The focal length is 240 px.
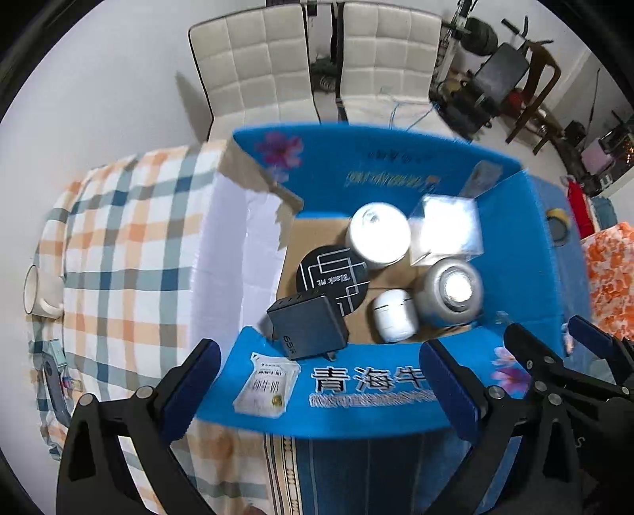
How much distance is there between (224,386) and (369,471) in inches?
8.14

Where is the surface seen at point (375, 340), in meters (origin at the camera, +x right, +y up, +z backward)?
(0.062, -0.080, -0.258)

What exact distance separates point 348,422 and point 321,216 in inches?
8.91

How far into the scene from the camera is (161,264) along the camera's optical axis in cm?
28.2

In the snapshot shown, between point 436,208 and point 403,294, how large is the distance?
0.098 m

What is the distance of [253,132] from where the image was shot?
0.654 ft

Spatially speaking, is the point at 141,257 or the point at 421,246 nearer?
the point at 421,246

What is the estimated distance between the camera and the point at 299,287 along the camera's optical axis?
0.800ft

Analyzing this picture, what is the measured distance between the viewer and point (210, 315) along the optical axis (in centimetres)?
18.2

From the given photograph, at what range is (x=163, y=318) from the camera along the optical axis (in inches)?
10.37

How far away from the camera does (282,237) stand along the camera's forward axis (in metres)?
0.278

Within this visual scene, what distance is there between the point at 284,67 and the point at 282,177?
2.457 feet

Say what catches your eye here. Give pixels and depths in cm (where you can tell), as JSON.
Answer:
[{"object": "white mug", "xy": [37, 290]}, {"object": "black charger block", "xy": [309, 327], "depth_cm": 20.9}, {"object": "white jar", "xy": [378, 234], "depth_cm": 24.7}, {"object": "checked cloth", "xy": [119, 258], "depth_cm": 28.0}, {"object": "small white rounded case", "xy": [394, 320], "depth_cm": 23.5}, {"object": "black round tin", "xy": [333, 277], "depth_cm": 24.2}]

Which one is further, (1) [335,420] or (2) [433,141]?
(2) [433,141]

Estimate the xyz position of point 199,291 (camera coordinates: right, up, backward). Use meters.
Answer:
(-0.092, -0.018, -0.170)

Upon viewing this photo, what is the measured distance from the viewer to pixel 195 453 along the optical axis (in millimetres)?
212

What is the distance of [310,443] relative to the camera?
22.5 cm

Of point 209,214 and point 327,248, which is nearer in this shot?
point 209,214
